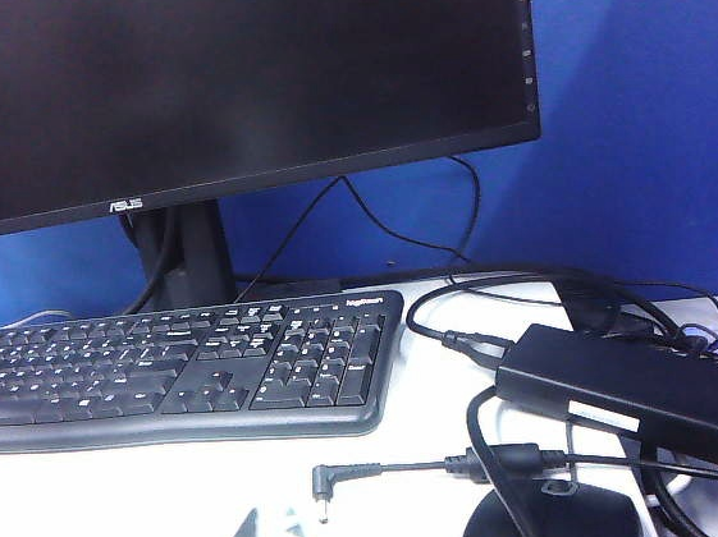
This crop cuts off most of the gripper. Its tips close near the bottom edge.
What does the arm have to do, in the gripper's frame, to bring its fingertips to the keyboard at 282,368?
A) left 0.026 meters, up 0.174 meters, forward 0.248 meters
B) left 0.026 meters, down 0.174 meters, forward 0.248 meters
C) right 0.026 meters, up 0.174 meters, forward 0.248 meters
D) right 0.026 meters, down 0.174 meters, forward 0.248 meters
B
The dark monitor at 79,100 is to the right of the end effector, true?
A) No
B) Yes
A
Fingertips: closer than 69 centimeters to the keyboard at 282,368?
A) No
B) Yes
B
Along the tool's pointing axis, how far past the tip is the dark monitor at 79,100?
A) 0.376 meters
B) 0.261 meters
A
